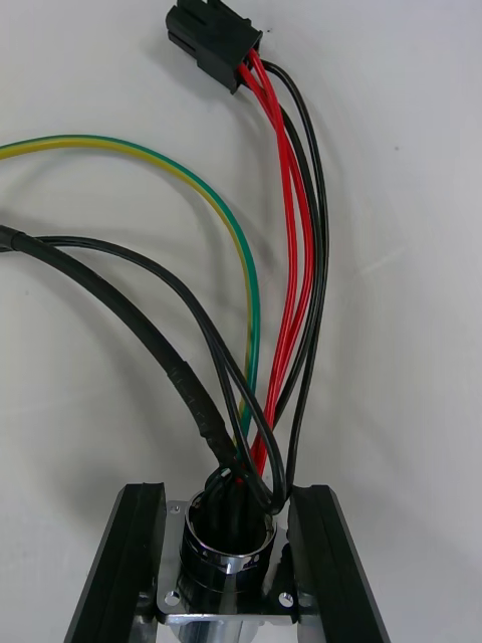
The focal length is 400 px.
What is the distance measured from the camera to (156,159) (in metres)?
0.12

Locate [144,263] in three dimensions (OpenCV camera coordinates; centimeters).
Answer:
(-2.8, -1.7, 11.8)

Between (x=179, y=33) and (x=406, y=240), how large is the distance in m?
0.09

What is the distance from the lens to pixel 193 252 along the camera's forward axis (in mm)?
120

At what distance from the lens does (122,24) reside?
0.12 metres

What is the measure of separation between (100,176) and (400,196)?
3.62 inches

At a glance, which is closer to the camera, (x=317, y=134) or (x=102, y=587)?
(x=102, y=587)

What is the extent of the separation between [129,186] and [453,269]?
0.10 metres

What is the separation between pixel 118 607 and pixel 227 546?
2.9cm

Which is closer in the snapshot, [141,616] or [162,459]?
[141,616]

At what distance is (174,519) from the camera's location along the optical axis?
9.8cm

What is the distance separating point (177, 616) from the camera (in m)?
0.08

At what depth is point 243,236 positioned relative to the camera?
118 mm

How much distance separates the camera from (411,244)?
0.388 feet

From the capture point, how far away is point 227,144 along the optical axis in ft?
0.40

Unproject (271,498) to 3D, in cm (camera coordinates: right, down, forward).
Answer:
(0.8, 4.3, 9.4)

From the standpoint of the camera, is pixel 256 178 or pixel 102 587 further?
pixel 256 178
